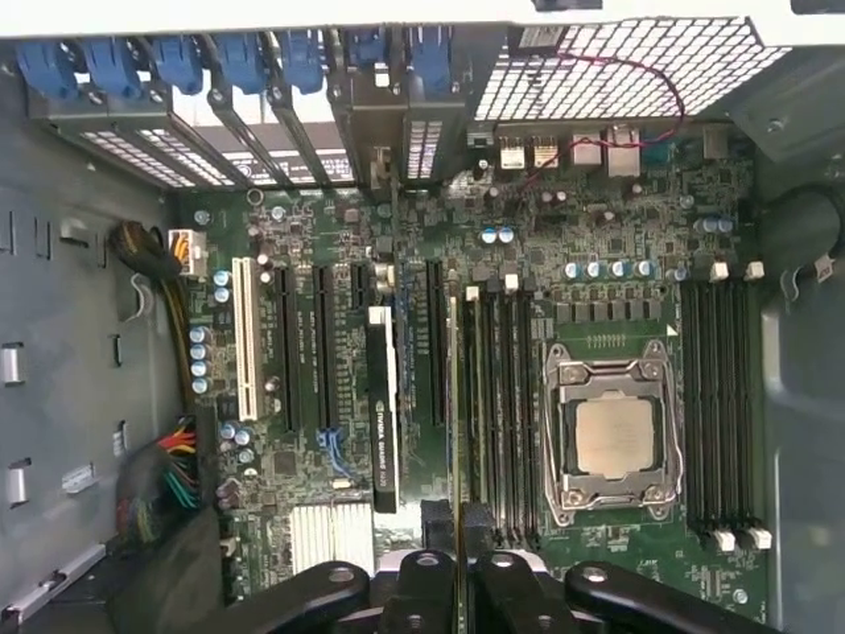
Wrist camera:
Suppose the camera faces due south. Is the black expansion card located at 384,411 on the east or west side of the square CPU socket located at 614,437?
Answer: east
After exchanging the two side halves of this picture, would the left half contain the square CPU socket located at 614,437?
Answer: yes
